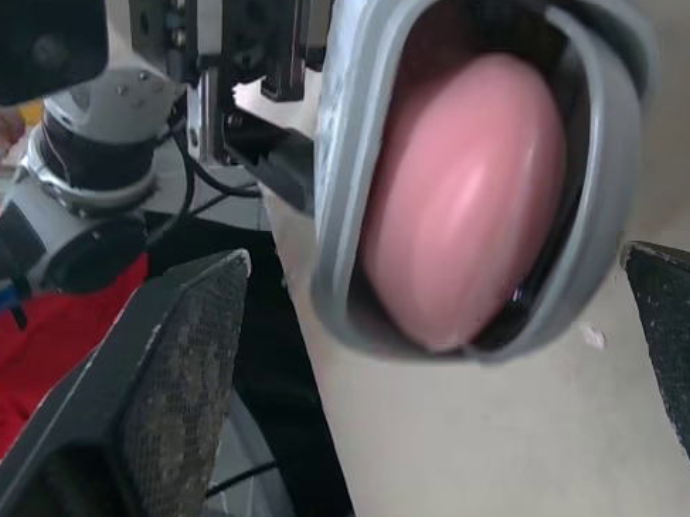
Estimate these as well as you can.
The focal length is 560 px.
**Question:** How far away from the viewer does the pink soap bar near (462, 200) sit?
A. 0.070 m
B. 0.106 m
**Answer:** A. 0.070 m

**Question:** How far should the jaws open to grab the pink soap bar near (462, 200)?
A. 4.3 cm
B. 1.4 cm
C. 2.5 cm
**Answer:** C. 2.5 cm

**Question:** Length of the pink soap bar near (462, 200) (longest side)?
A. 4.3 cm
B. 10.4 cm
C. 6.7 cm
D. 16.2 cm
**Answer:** A. 4.3 cm

